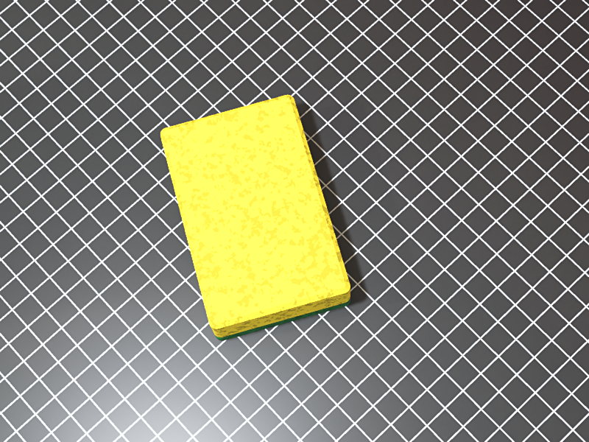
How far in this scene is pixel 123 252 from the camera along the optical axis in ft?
1.784

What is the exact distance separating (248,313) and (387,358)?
2.64 inches

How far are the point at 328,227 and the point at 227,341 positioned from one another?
0.227 feet

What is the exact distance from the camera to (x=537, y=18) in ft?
1.871

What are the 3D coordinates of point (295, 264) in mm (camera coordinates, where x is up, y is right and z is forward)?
(-19, 0, 510)

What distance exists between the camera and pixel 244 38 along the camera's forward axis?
0.574m

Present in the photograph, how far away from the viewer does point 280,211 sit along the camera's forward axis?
518 millimetres

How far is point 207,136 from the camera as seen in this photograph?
0.530 meters

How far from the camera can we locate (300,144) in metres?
0.527

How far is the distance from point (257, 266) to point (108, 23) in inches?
6.08

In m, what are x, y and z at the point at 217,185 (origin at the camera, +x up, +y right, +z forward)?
(0.016, -0.034, 0.523)

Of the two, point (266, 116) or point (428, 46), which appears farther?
point (428, 46)

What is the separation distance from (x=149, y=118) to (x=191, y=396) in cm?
13.5

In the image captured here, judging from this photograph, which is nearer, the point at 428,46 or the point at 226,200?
the point at 226,200

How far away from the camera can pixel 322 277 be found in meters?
0.508

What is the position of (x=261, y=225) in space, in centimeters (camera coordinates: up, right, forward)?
(-0.2, -1.4, 51.6)

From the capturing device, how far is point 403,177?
549 mm

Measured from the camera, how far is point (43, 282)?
54.1 centimetres

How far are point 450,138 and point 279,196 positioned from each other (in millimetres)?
91

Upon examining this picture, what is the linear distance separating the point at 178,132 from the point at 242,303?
0.085 m
